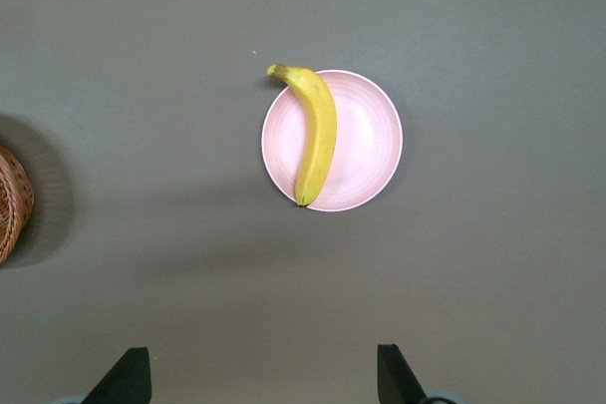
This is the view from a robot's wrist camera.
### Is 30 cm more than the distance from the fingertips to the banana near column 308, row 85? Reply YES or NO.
NO

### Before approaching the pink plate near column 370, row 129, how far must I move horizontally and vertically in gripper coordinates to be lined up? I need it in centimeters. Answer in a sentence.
It's 13 cm right and 13 cm up in the gripper's frame.

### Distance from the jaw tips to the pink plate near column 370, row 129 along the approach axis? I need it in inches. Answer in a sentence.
The remaining forward travel before the fingers are even with the pink plate near column 370, row 129 is 16 in.

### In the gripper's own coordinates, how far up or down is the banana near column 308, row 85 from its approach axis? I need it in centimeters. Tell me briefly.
The gripper should go 18 cm up.

